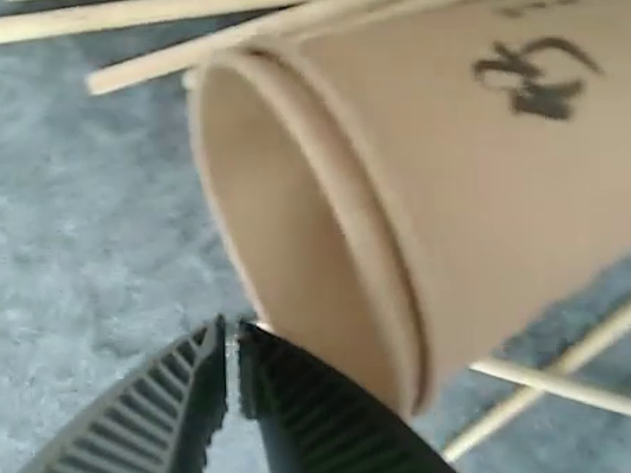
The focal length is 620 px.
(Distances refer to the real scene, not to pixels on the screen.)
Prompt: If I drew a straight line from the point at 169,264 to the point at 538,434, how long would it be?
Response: 14 centimetres

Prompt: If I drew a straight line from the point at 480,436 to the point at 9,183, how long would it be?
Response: 17 centimetres

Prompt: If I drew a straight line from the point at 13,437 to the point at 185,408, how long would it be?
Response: 14 centimetres

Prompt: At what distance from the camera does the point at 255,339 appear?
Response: 12 centimetres

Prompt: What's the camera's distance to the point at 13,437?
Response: 20 centimetres

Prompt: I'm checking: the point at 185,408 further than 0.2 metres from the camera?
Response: no

